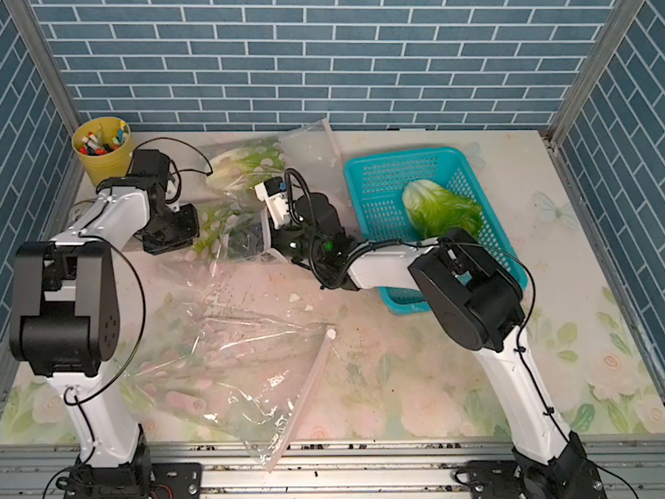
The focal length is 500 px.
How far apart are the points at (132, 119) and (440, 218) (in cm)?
77.6
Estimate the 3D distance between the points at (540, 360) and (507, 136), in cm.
56.8
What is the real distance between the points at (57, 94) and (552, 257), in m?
1.135
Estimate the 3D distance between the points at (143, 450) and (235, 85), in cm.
76.1
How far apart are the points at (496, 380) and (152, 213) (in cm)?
51.9
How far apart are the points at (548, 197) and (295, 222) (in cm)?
64.7
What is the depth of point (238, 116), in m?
1.237
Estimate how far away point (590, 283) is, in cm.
98.9
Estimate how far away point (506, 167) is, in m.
1.190
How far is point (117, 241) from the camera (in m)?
0.610
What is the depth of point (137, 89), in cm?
116.8
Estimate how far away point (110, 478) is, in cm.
64.6
